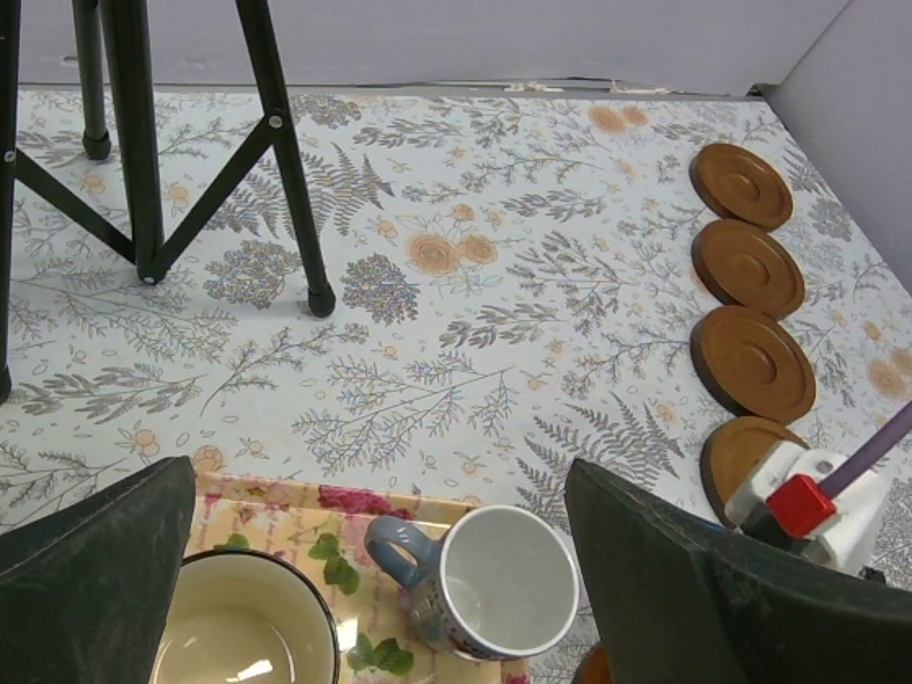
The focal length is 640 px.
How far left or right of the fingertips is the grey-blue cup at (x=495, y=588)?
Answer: 5.8 centimetres to the right.
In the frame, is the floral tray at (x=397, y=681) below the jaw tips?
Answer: Yes.
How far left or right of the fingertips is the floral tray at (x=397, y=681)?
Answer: 0.7 centimetres to the right.
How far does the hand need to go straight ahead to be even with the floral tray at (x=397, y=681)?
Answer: 1.9 centimetres.
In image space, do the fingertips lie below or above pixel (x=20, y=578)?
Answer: Above.
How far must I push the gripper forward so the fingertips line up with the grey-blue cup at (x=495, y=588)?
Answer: 5.7 centimetres.
